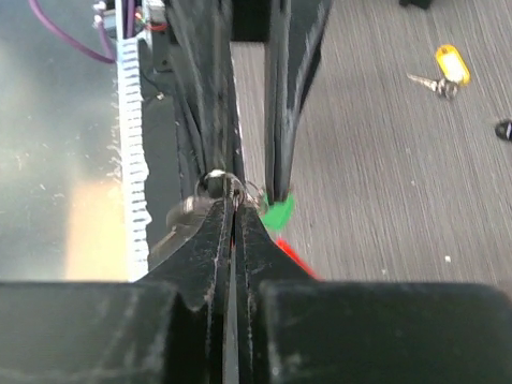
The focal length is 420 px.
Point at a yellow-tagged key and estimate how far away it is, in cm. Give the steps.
Pixel: (455, 71)
Opposite edges: (442, 45), (462, 84)
Span in the image = sqrt((462 - 442)**2 + (84 - 45)**2) = 44 px
True span ~ 4.9 cm
Distance from the camera = focal length * true span / span in the image = 420 * 4.9 / 44 = 46.8 cm
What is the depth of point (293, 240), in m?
0.436
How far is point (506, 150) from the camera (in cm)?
42.1
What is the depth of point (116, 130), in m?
0.497
